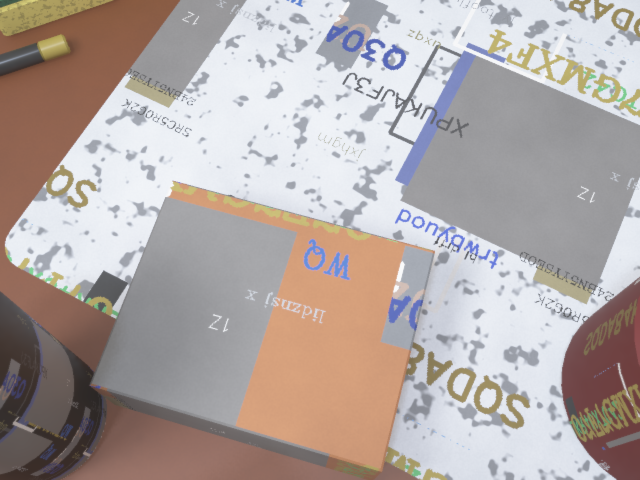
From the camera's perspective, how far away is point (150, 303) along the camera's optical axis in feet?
0.91

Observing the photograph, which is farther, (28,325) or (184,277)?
(184,277)

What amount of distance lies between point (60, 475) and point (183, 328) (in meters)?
0.07

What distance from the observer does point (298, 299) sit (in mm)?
278

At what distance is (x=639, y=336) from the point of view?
0.772 feet

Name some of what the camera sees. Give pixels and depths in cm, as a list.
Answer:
- box (268,329): 27.3 cm

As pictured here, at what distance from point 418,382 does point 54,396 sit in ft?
0.47

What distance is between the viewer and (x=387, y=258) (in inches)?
11.21

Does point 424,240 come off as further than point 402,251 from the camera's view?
Yes

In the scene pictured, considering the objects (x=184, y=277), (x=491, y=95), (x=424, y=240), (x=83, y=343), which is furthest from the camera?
(x=491, y=95)

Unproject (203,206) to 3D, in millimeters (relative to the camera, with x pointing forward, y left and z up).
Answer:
(291, 45, 13)

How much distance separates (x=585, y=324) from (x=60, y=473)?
212 mm

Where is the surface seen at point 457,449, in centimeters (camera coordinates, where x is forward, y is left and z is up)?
(29.8, -5.5, -8.4)

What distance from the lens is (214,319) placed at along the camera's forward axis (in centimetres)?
27.4

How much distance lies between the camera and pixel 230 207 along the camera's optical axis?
0.29 m

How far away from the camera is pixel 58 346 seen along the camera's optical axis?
250mm

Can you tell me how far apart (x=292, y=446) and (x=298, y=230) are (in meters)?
0.08

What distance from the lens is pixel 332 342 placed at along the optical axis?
10.70 inches
